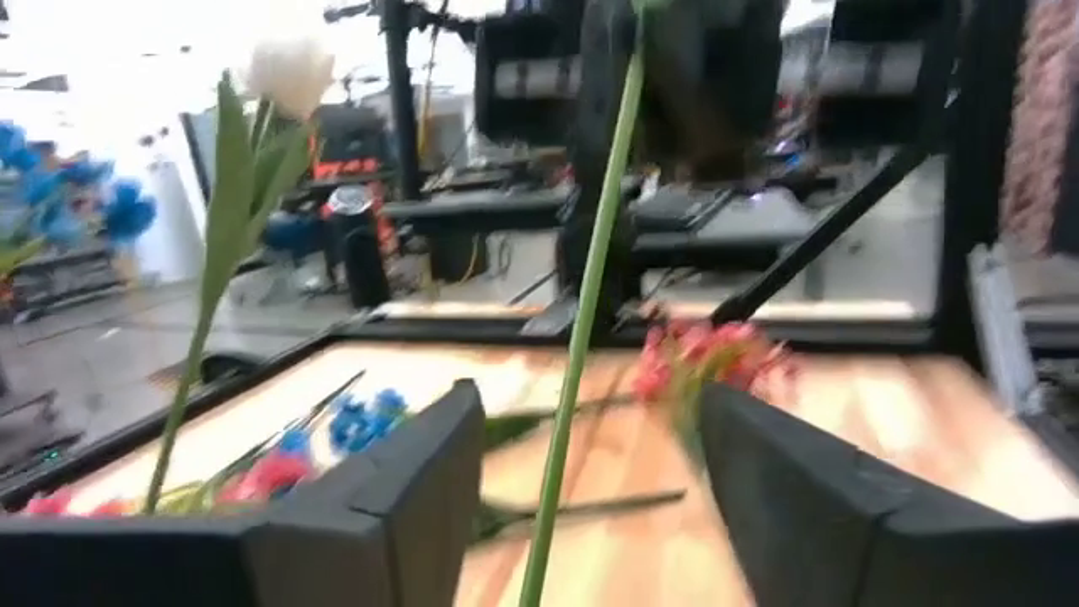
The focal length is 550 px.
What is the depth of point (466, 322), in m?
0.727
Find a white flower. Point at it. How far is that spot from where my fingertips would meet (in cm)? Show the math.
Where the fingertips would meet: pixel (595, 404), depth ≈ 11.0 cm
White flower: pixel (290, 69), depth ≈ 20.1 cm
Forward = object depth − fingertip depth = 20.1 − 11.0 = 9.1 cm
Right of the fingertips ≈ -10.4 cm
Down from the fingertips ≈ -10.8 cm
Total distance = √(forward² + right² + down²) = √(9.1² + (-10.4)² + (-10.8)²) = 17.5 cm
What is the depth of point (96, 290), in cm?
494.9
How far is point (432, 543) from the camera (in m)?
0.074
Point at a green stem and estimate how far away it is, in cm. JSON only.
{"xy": [634, 75], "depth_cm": 16.3}
